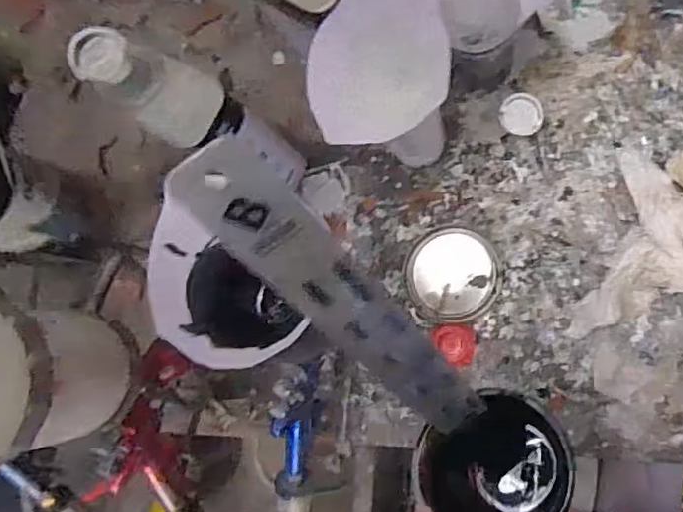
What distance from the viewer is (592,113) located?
22.80 inches

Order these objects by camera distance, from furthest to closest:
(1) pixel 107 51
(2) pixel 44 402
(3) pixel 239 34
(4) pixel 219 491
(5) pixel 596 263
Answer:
(4) pixel 219 491, (3) pixel 239 34, (5) pixel 596 263, (1) pixel 107 51, (2) pixel 44 402

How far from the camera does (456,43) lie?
1.908ft

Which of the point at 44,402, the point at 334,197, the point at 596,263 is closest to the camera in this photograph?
the point at 44,402

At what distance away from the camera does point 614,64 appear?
0.581 m

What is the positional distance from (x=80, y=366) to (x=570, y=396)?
407 mm

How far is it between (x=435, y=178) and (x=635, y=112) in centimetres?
21.6

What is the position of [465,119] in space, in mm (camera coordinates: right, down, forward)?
(135, -144, 623)

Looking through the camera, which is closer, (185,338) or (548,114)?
(185,338)

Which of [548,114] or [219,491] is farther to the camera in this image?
[219,491]

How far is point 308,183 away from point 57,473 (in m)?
0.399

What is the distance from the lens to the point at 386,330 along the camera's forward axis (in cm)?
26.8

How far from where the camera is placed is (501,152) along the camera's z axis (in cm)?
60.6

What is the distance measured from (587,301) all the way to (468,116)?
0.763 ft

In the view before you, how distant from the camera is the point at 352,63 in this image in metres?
0.505

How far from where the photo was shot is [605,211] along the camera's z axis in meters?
0.557

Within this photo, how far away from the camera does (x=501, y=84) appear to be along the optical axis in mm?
614

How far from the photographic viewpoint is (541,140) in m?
0.594

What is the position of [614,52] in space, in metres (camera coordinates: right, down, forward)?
(0.285, -0.212, 0.583)

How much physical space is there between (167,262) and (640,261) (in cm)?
39.8

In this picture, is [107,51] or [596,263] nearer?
[107,51]

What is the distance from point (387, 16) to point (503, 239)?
233mm

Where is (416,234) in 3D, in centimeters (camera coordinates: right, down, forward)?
(8.3, -2.2, 62.1)
